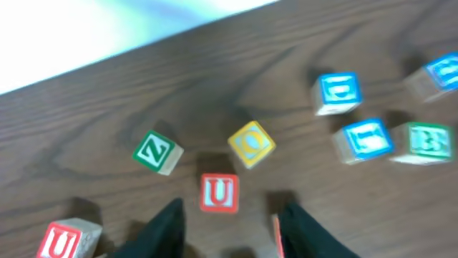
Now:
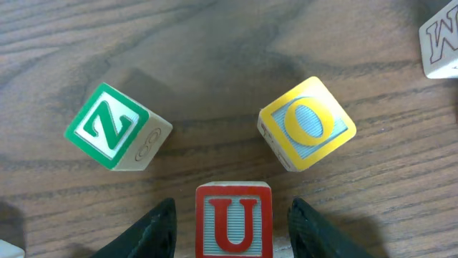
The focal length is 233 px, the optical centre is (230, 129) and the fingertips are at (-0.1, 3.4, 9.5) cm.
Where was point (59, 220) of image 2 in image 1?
[121, 207]
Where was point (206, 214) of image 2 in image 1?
[206, 187]
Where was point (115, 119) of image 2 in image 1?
[157, 147]
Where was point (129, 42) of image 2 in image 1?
[155, 103]
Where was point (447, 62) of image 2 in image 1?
[320, 108]
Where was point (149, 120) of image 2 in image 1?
[175, 146]
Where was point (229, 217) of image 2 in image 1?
[217, 187]
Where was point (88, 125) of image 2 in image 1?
[143, 150]
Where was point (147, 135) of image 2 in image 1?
[173, 154]
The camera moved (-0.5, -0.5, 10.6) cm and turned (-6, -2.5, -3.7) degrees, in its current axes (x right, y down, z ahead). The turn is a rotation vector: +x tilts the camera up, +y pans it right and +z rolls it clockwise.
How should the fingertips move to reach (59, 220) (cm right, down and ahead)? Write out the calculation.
Match in image 1: (121, 207)
Lens distortion: small
Corrected for the turn = (121, 207) rotated by (6, 2.5, 3.7) degrees = (132, 173)
Shift in x = 132 - 59 = 73 px
Pixels from centre = 132 - 230 = -98 px
Depth = (focal length × move right - pixels from centre × move ahead) / shift = (233 × (-0.5) - (-98) × 10.6) / 73 = (-116.5 - (-1038.8)) / 73 = 922.3 / 73 = 12.6 cm
Right of the camera ≈ -9.4 cm
Down from the camera ≈ 5.0 cm
Offset = (right, down, depth) - fingertips = (-9.4, 5.0, 12.6) - (-0.1, 3.4, 9.5) = (-9.3, 1.6, 3.1) cm
Between the fingers? no
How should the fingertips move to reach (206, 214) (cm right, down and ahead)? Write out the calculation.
Match in image 1: (206, 187)
Lens distortion: small
Corrected for the turn = (206, 187) rotated by (6, 2.5, 3.7) degrees = (214, 160)
Shift in y = 160 - 214 = -54 px
Pixels from centre = 160 - 129 = 31 px
Depth = (focal length × move down - pixels from centre × move ahead) / shift = (233 × (-0.5) - 31 × 10.6) / (-54) = (-116.5 - 328.6) / (-54) = -445.1 / (-54) = 8.2 cm
Right of the camera = (x - centre x) × depth / focal length = (206 - 230) × 8.2 / 233 = -0.8 cm
Down from the camera = (y - centre y) × depth / focal length = (214 - 129) × 8.2 / 233 = 3.0 cm
Offset = (right, down, depth) - fingertips = (-0.8, 3.0, 8.2) - (-0.1, 3.4, 9.5) = (-0.7, -0.4, -1.3) cm
Between the fingers? yes
